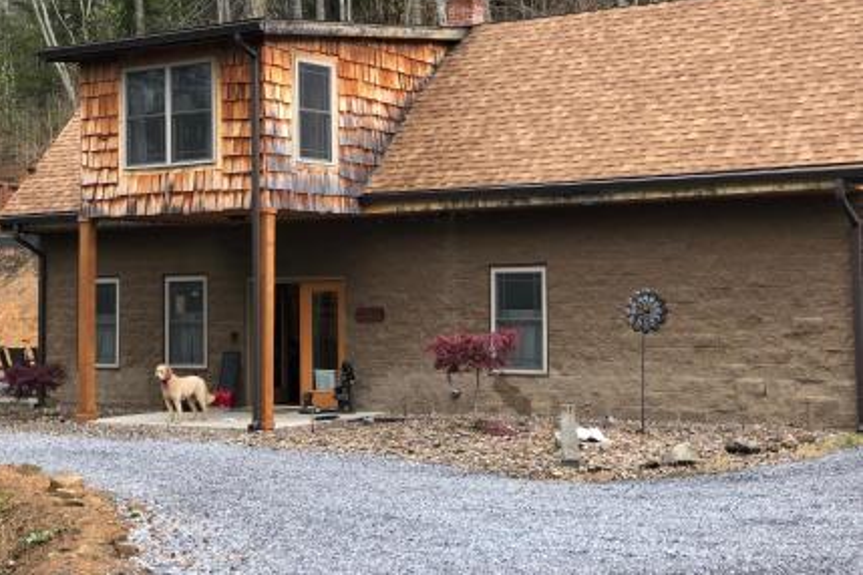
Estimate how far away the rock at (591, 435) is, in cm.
1428.9
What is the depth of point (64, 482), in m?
10.617
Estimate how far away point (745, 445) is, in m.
13.617
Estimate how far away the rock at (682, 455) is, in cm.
1272.7
